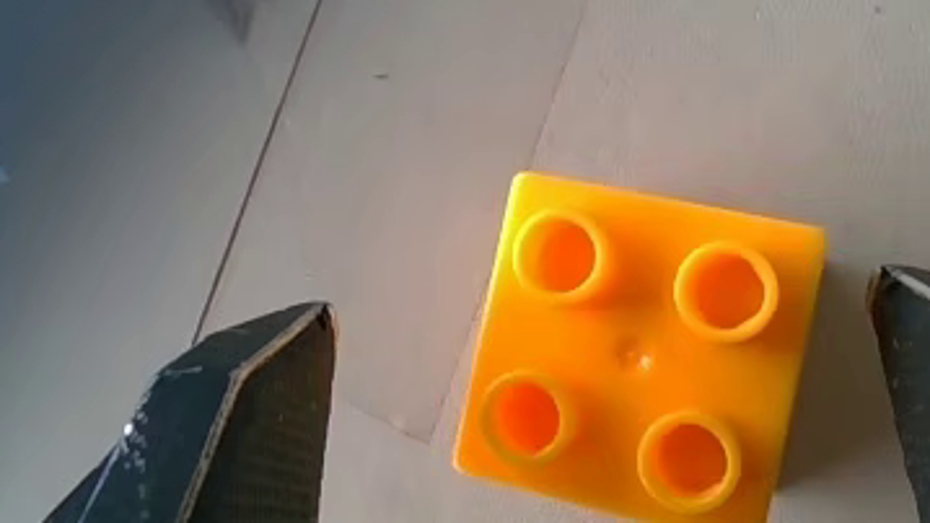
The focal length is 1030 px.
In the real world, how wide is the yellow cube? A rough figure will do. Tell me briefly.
Maybe 3 cm.
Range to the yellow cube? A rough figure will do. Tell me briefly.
Roughly 9 cm.
